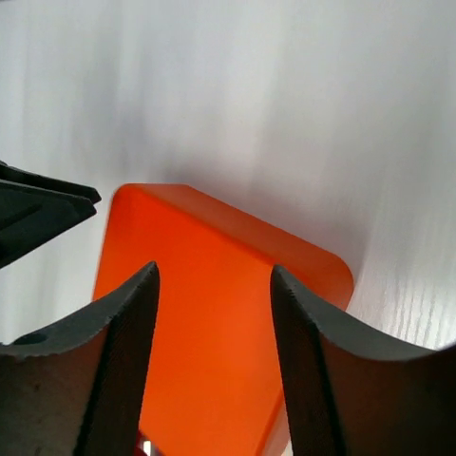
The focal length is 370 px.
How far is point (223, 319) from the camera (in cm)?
22.8
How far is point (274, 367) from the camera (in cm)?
20.9
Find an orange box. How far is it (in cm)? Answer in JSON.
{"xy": [214, 389], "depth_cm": 23.7}
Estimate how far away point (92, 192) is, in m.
0.32
